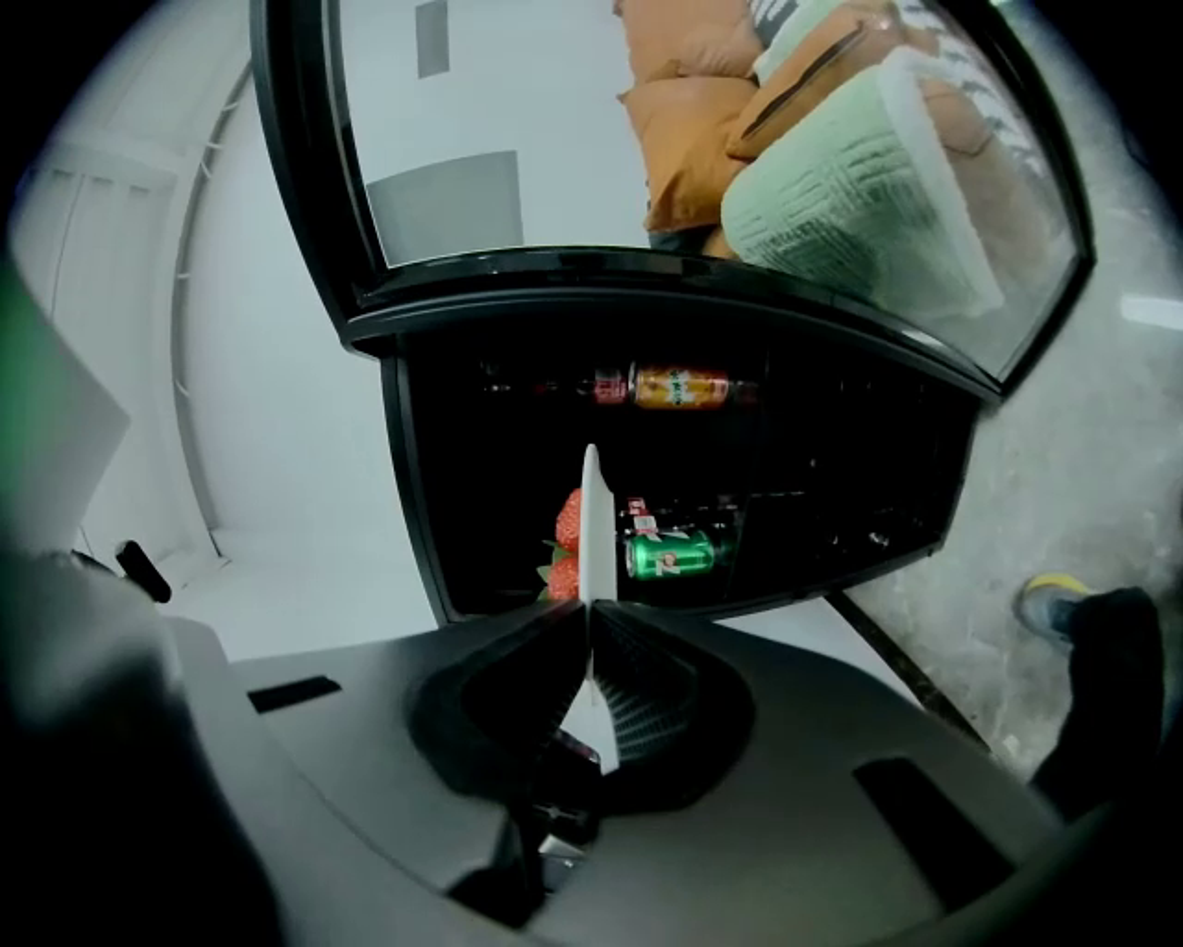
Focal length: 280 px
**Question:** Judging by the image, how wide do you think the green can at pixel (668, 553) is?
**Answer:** 5.8 cm

